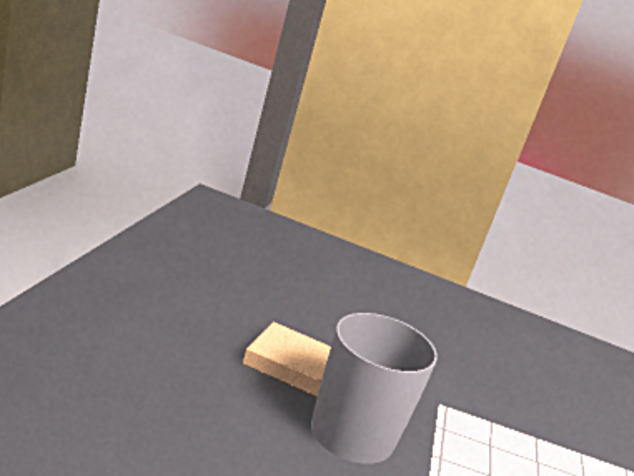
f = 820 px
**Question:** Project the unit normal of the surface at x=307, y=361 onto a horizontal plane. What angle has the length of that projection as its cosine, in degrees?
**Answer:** 90°

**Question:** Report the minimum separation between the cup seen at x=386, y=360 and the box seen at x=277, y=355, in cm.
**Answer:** 0.7 cm

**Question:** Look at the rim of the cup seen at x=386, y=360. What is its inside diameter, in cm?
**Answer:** 6.0 cm

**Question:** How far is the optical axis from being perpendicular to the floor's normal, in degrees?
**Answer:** 23°

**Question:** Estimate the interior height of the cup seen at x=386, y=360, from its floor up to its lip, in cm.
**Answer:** 6.4 cm

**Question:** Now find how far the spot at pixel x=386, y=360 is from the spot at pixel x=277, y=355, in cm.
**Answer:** 7.6 cm

